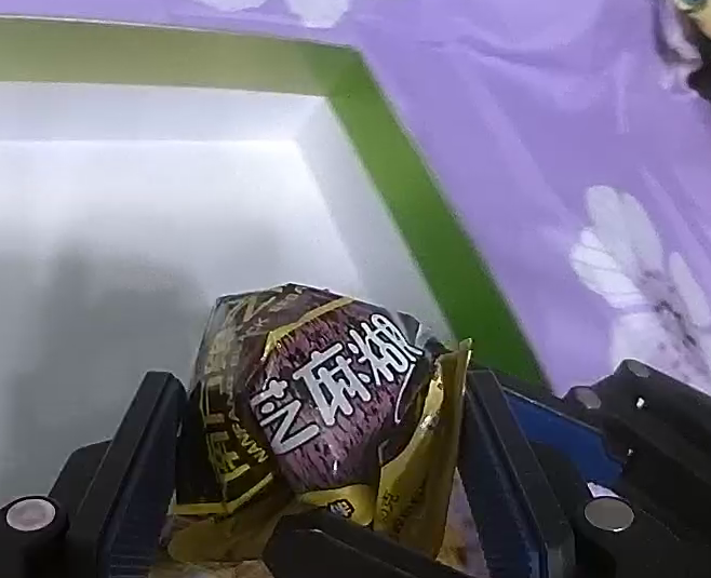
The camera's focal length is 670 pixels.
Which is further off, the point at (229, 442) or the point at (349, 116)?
The point at (349, 116).
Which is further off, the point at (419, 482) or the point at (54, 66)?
The point at (54, 66).
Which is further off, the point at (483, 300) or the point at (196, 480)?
The point at (483, 300).
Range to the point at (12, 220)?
Roughly 24.1 cm.
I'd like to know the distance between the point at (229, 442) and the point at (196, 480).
Roughly 1.2 cm.
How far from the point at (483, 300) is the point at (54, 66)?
Roughly 19.7 cm.
